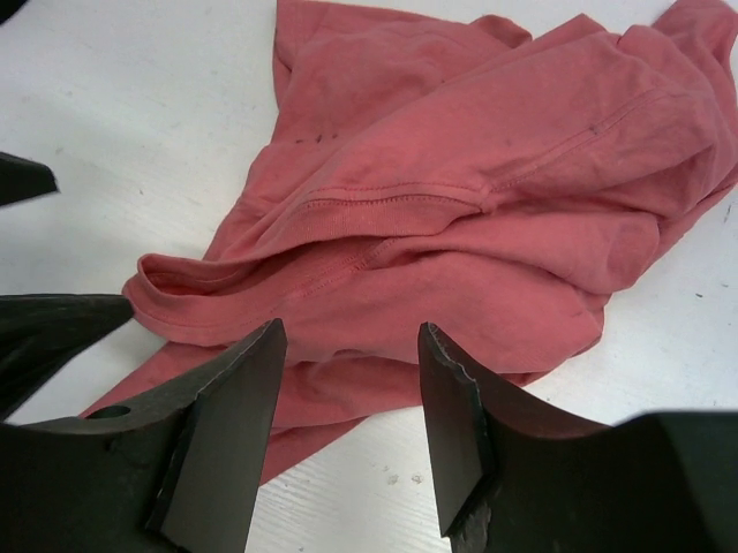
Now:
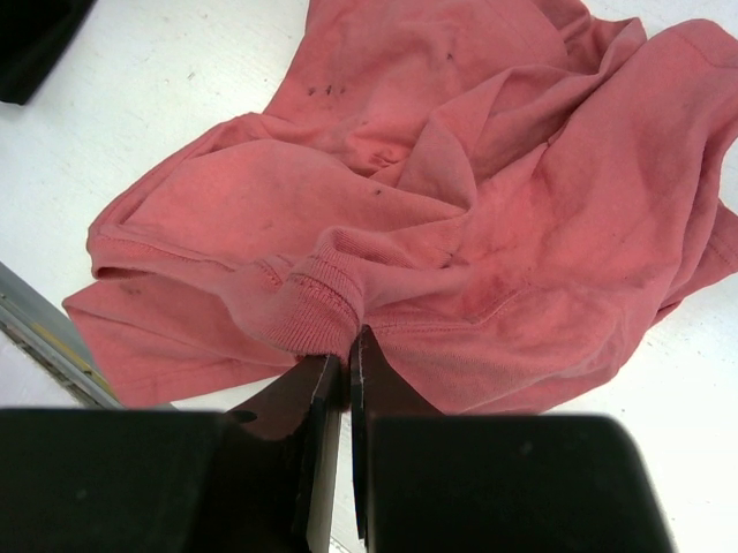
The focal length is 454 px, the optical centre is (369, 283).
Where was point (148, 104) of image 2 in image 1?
hidden
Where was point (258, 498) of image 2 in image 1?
on the gripper
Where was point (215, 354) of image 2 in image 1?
hidden
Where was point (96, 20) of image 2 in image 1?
out of view
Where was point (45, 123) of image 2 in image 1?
out of view
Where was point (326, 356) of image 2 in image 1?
on the gripper
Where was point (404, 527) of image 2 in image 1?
on the gripper
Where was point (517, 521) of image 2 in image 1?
on the gripper
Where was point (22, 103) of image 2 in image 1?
out of view
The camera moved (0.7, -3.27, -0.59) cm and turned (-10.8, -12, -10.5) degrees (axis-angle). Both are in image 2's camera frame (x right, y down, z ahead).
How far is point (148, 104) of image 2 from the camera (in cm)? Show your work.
Same point in image 1: hidden, so can't triangulate
Depth by eye ~ 33.4 cm
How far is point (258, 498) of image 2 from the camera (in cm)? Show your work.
Same point in image 1: it moves with the camera, so can't triangulate
Depth by eye ~ 4.0 cm
